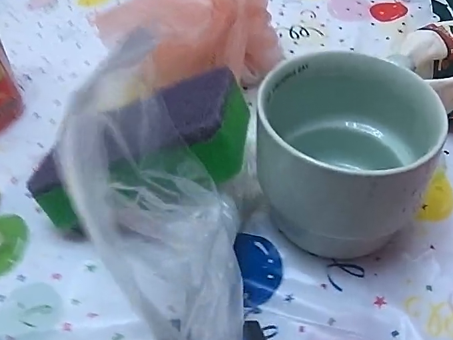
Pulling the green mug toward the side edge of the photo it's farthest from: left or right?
left
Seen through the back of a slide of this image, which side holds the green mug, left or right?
left
